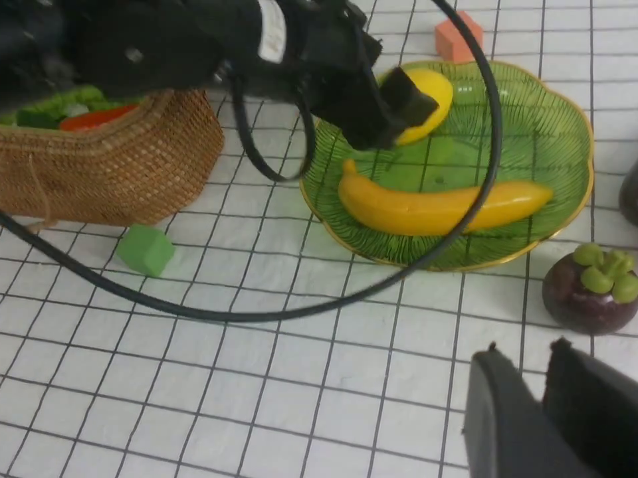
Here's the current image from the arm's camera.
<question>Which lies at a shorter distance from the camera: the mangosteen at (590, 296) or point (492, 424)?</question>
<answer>point (492, 424)</answer>
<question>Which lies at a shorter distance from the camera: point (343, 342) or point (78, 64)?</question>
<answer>point (78, 64)</answer>
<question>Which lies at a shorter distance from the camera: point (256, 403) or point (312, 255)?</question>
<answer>point (256, 403)</answer>
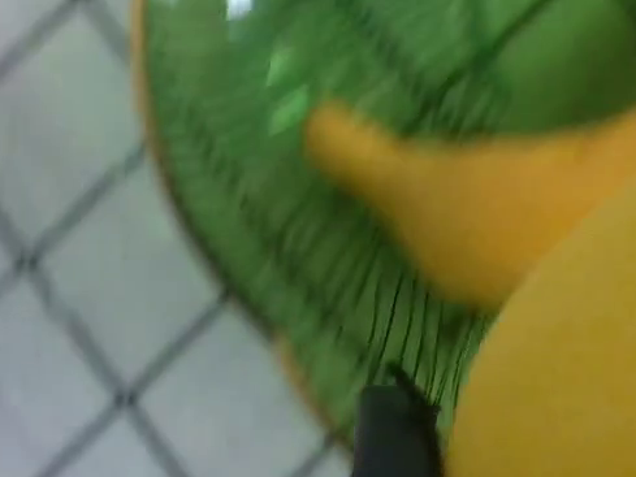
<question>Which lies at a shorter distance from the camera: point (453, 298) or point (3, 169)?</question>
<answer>point (453, 298)</answer>
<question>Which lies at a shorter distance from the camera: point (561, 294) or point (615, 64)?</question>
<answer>point (561, 294)</answer>
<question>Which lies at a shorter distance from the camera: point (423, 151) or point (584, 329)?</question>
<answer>point (584, 329)</answer>
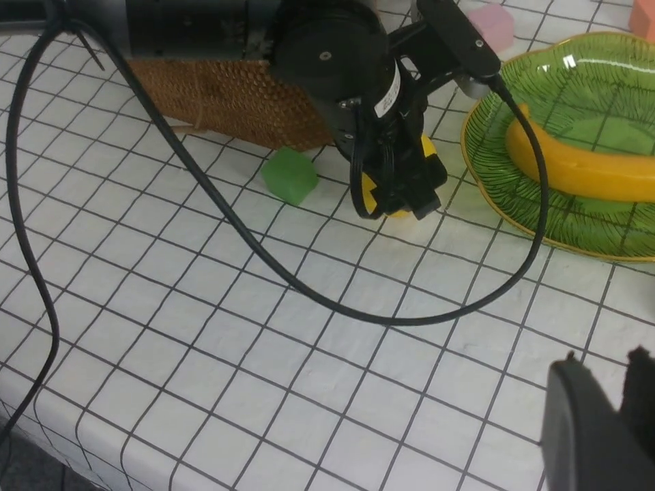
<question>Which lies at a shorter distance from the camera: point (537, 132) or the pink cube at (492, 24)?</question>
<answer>point (537, 132)</answer>
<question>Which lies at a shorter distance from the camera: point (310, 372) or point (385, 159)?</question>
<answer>point (385, 159)</answer>
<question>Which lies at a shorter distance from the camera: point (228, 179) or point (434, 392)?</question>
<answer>point (434, 392)</answer>
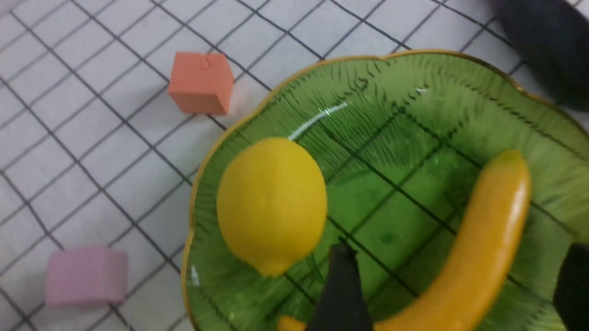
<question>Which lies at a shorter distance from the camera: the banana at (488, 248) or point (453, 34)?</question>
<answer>banana at (488, 248)</answer>
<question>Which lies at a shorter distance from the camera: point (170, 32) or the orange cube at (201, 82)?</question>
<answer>orange cube at (201, 82)</answer>
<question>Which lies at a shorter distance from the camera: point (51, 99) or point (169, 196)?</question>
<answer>point (169, 196)</answer>
